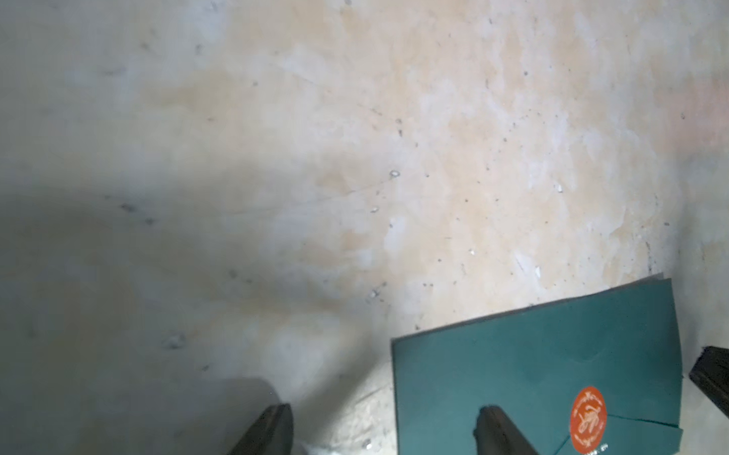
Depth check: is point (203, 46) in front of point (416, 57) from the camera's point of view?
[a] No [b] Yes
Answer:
[b]
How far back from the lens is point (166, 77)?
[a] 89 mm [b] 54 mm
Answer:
[a]
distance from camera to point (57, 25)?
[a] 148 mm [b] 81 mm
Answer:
[b]
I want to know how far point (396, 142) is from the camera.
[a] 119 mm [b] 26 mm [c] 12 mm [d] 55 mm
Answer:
[a]
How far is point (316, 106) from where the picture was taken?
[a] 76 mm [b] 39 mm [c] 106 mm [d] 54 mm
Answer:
[c]
